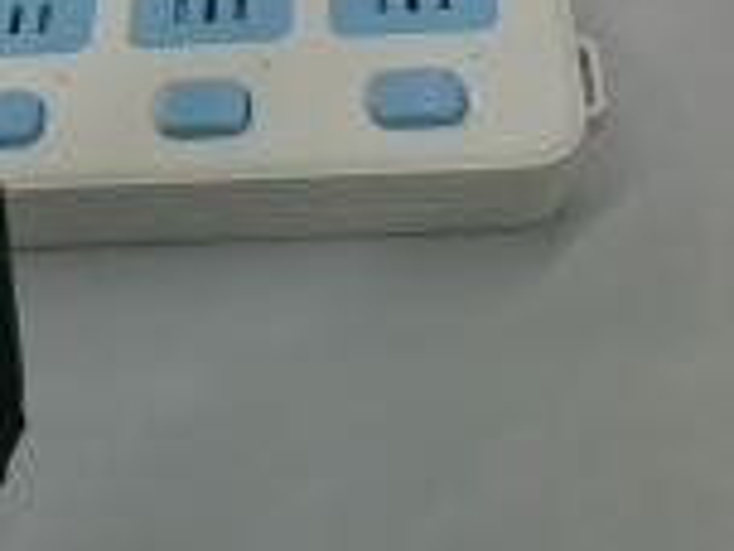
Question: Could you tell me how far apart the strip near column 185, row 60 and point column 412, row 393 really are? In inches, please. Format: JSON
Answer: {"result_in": 3}

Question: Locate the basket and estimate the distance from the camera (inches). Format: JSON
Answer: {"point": null, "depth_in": null}

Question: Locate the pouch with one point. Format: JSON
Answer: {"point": null}

